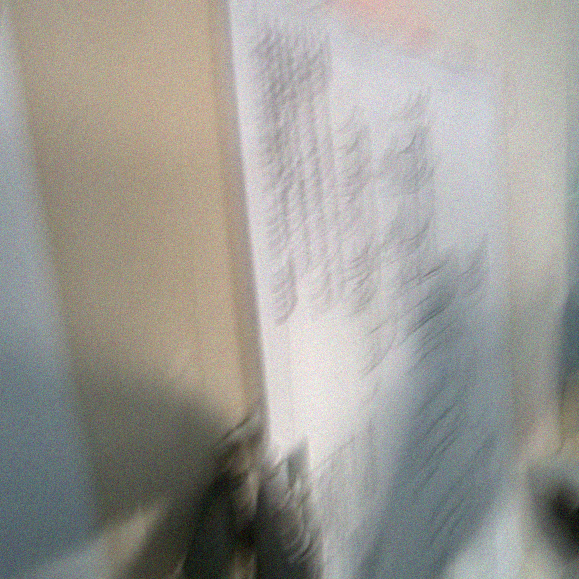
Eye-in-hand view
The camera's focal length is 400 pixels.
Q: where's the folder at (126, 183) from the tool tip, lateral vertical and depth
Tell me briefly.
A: 0.8 inches to the left, 2.6 inches up and 0.6 inches forward to get there.
